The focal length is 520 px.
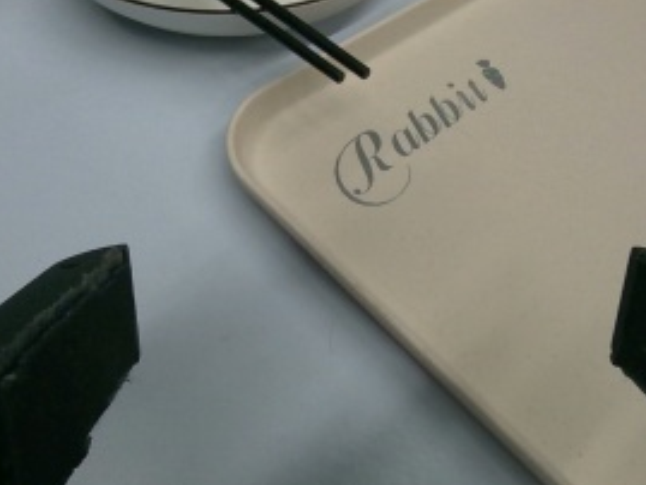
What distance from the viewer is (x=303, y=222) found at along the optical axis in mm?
186

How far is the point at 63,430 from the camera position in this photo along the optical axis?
0.229 ft

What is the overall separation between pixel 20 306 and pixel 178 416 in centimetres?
9.1

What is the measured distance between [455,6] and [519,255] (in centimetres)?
14.2

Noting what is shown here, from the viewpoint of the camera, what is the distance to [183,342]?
163 millimetres

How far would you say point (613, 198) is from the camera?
0.196 metres

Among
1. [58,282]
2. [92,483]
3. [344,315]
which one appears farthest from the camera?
[344,315]

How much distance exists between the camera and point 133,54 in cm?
23.6

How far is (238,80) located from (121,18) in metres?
0.075

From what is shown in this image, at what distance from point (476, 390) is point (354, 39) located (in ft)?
0.499

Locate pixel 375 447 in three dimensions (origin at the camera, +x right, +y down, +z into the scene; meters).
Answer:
(0.015, 0.058, 0.147)

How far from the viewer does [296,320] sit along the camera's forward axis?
0.167m

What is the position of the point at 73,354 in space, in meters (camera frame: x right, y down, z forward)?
(-0.034, 0.015, 0.072)

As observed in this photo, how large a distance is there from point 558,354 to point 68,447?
0.464 ft

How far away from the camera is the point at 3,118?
0.213 metres

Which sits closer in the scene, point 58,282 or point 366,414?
point 58,282

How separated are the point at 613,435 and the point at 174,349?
0.433ft

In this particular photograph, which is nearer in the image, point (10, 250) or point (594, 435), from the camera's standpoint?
point (594, 435)

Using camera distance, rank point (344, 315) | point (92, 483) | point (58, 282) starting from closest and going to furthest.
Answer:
point (58, 282) → point (92, 483) → point (344, 315)

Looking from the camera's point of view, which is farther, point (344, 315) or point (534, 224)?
point (534, 224)

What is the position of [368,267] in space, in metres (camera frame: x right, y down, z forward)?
(0.016, 0.009, 0.177)

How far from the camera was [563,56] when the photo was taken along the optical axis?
0.240 m

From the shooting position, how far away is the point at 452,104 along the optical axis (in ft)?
0.723
